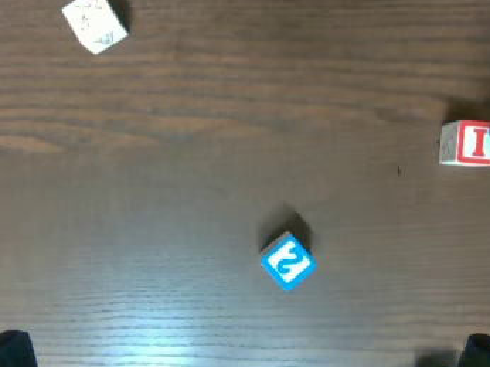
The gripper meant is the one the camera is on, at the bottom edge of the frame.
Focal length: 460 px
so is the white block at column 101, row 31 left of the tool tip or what Yes
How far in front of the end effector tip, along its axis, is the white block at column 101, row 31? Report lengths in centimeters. About 27 cm along the axis.
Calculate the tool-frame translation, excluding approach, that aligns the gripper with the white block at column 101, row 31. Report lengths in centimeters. Shift 10 cm left and 3 cm up.
